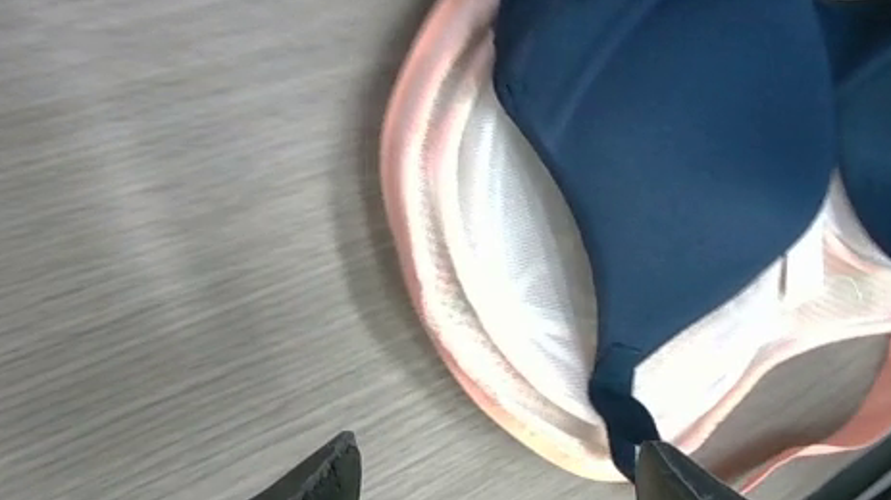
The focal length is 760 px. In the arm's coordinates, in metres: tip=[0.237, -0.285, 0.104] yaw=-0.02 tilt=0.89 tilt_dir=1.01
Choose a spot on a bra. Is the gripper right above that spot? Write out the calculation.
Bra: pixel (674, 104)
Going straight down, the gripper lands at: (343, 383)
Gap right in the picture ~ 0.092 m
Gap up in the picture ~ 0.083 m
Picture right, in the arm's axes = (cos(yaw), sin(yaw)) = (cos(-0.02), sin(-0.02)) = (1.000, -0.020)
Picture up, in the arm's axes = (-sin(yaw), cos(yaw)) = (0.020, 1.000)
Move = gap right * picture right + gap up * picture up = 0.092 * (1.000, -0.020) + 0.083 * (0.020, 1.000) = (0.094, 0.081) m
Target = tip + move = (0.237, -0.285) + (0.094, 0.081) = (0.331, -0.204) m
Length of the move = sqrt(0.094**2 + 0.081**2) = 0.124 m
Lined up (within 0.02 m)? 0.124 >= 0.02, so no
